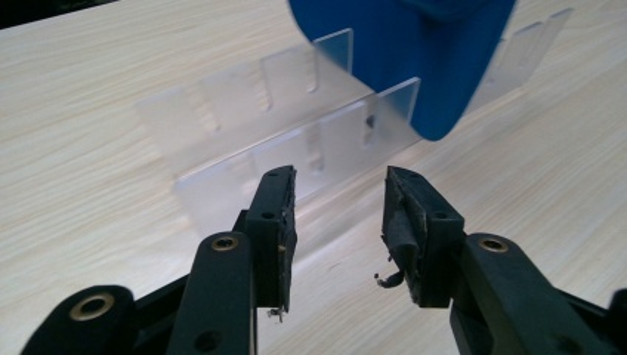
The vector from the blue shoe at (414, 59) to pixel (450, 79) has a length of 30 mm.
The distance between the lens and pixel (123, 197) is 216 mm.
The range from the camera to the blue shoe at (414, 59) is 184 mm.
The picture puts pixel (252, 287) at a depth of 62 mm.
